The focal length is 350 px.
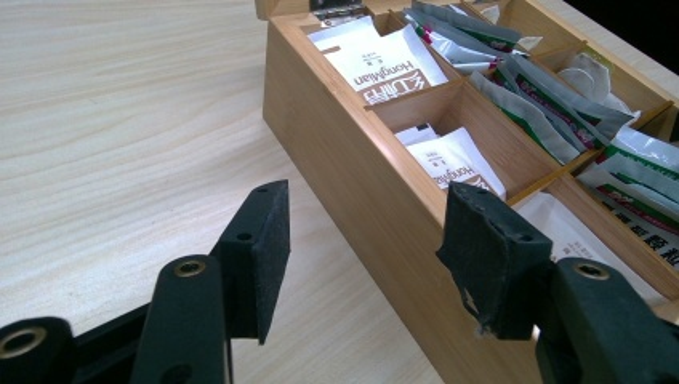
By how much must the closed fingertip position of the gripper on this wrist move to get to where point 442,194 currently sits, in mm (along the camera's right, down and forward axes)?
(32, -6, 26)

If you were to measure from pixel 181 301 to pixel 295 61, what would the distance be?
147 mm

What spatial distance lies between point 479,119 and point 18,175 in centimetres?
25.2

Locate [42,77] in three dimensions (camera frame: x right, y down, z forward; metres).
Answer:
(-0.194, -0.075, 0.225)

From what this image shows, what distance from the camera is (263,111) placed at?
0.24 m

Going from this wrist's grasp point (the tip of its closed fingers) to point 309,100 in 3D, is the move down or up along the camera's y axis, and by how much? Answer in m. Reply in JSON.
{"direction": "up", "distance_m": 0.056}

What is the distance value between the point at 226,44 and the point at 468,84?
19.9 cm

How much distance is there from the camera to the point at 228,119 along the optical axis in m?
0.24

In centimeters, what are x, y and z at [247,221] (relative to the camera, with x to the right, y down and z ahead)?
(-2.3, 0.7, 8.6)

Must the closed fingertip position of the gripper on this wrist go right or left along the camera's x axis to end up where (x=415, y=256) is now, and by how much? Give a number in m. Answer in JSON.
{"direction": "right", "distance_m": 0.024}

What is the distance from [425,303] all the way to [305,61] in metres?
0.13

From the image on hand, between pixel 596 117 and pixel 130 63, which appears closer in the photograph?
pixel 596 117

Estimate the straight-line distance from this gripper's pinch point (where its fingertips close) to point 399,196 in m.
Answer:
0.04

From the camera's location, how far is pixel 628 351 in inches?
1.67

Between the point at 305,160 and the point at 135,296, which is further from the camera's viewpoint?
the point at 305,160

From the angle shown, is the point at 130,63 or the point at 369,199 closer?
the point at 369,199

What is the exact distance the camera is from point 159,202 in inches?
7.58

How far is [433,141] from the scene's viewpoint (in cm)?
19.3

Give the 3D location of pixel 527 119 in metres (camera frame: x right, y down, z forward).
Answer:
(0.100, -0.039, 0.183)

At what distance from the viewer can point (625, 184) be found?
5.90 inches

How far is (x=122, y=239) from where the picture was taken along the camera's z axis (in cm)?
17.7

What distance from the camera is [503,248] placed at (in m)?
0.06

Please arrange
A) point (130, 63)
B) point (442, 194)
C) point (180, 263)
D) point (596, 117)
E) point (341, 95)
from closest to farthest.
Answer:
point (180, 263)
point (442, 194)
point (341, 95)
point (596, 117)
point (130, 63)

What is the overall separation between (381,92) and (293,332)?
0.13 meters

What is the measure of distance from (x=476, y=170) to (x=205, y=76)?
0.20m

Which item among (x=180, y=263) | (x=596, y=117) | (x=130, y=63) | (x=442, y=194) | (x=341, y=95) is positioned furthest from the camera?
(x=130, y=63)

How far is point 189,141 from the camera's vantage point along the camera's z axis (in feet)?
0.72
